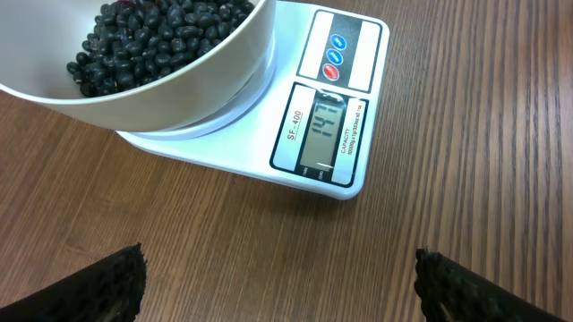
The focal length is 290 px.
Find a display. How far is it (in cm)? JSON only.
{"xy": [320, 137], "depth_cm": 19.9}
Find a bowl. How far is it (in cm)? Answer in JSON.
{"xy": [47, 26], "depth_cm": 19.1}
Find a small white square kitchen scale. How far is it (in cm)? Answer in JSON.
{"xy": [287, 135], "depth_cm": 19.8}
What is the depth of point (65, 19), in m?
0.201
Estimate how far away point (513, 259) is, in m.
0.179
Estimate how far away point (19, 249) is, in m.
0.212
